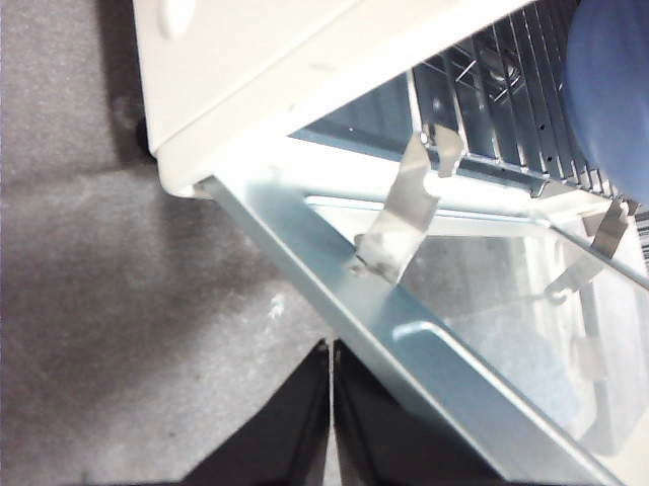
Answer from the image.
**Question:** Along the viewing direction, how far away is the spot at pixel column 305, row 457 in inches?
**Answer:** 3.4

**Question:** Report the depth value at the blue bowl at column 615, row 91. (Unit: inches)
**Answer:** 6.9

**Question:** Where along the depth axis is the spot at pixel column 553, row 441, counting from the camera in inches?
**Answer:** 3.6

